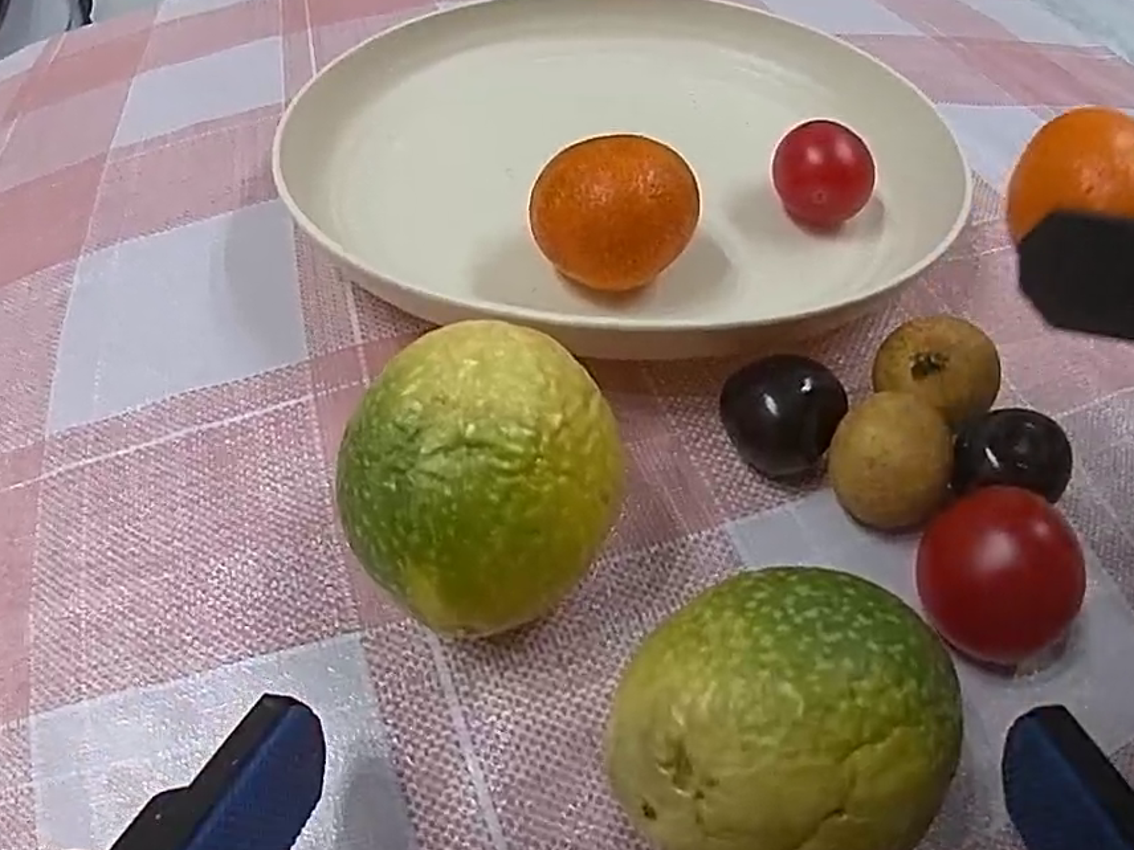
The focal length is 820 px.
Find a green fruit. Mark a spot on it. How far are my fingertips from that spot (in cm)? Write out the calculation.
Where the fingertips would meet: pixel (658, 679), depth ≈ 13.1 cm
Green fruit: pixel (480, 460), depth ≈ 11.2 cm
Ahead = object depth − fingertip depth = 11.2 − 13.1 = -1.9 cm
Right of the fingertips ≈ -2.5 cm
Down from the fingertips ≈ -3.6 cm
Straight-line distance = √(ahead² + right² + down²) = √((-1.9)² + (-2.5)² + (-3.6)²) = 4.8 cm
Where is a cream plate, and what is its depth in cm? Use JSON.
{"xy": [413, 148], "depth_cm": 22.9}
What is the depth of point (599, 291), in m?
0.194
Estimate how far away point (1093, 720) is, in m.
0.138
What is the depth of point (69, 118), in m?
0.256
